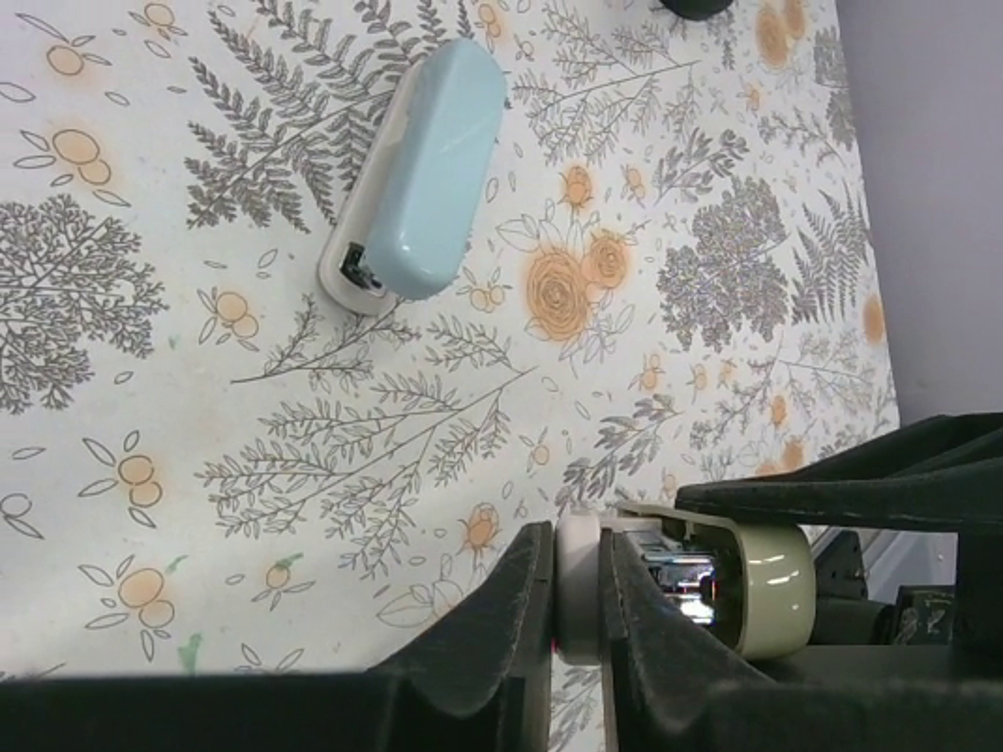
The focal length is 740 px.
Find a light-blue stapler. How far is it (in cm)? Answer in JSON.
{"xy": [422, 169], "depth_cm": 24.3}
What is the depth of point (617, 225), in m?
0.38
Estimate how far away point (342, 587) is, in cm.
27.5
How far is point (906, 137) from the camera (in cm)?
60.2
